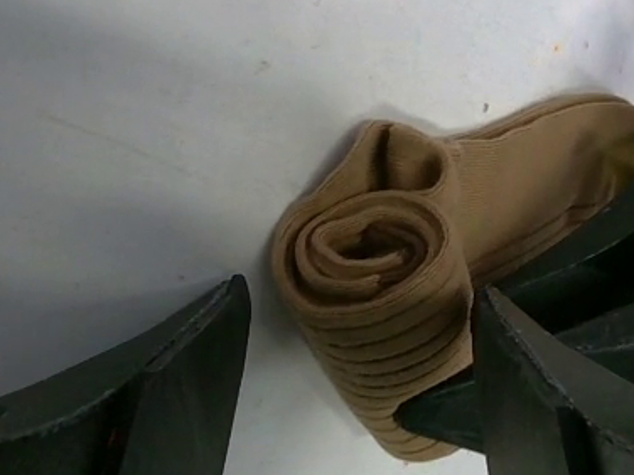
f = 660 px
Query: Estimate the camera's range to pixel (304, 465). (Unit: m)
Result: 0.194 meters.
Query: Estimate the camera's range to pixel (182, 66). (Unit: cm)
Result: 13.0 centimeters.
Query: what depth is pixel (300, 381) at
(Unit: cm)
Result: 18.1 centimeters.
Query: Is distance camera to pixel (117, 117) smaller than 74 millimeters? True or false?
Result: False.
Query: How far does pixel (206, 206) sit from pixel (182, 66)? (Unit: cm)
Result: 3.0 centimeters.
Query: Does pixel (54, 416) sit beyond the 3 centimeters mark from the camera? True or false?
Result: True.
